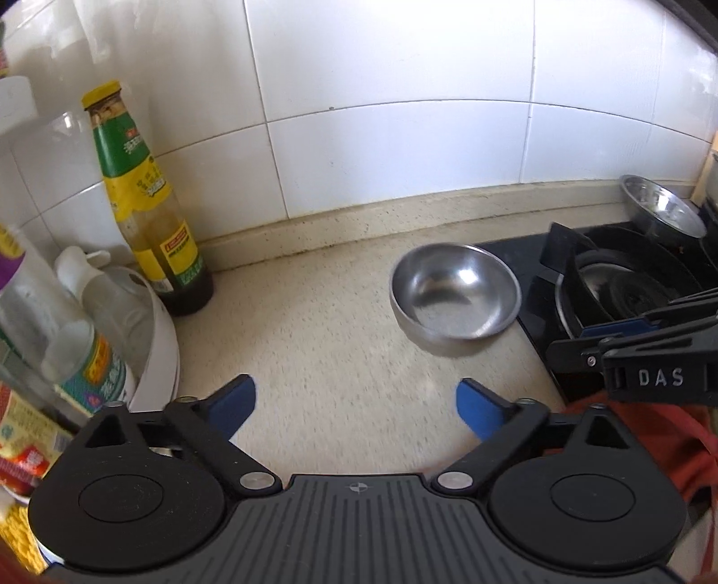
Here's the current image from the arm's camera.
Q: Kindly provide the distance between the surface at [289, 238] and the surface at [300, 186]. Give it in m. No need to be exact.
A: 0.06
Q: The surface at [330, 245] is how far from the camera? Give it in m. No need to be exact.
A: 0.41
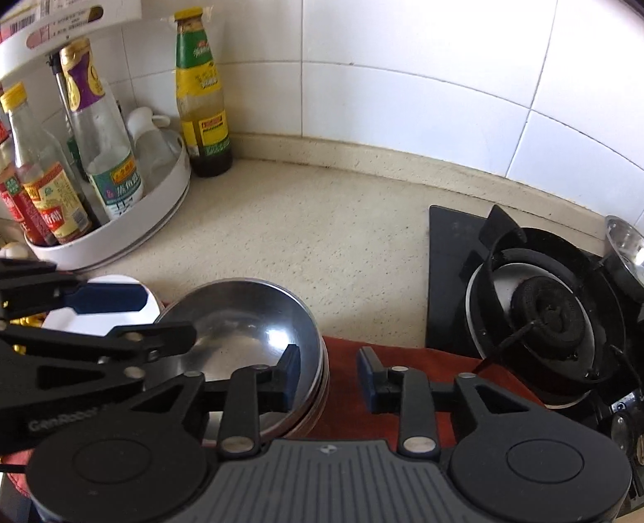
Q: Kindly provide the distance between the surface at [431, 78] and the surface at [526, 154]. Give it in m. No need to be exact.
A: 0.18
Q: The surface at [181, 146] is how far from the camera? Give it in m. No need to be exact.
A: 0.41
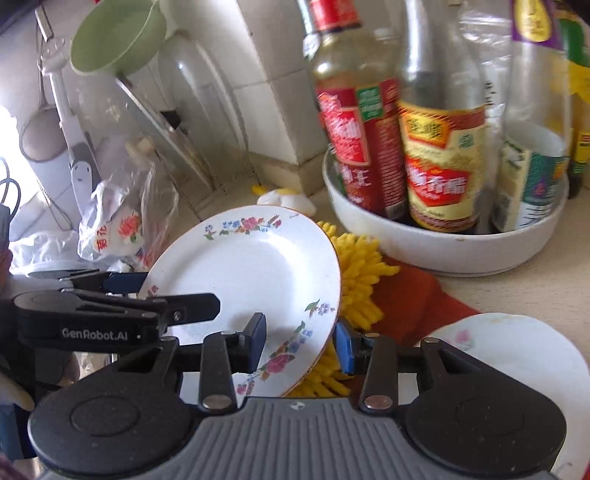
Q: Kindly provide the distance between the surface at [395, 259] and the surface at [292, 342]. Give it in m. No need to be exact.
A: 0.14
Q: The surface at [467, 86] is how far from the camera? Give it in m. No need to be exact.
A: 0.12
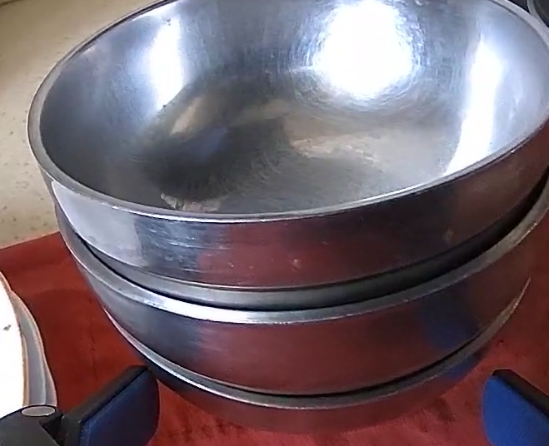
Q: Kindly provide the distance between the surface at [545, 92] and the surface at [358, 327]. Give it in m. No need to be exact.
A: 0.06
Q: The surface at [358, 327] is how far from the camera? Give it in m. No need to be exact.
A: 0.10
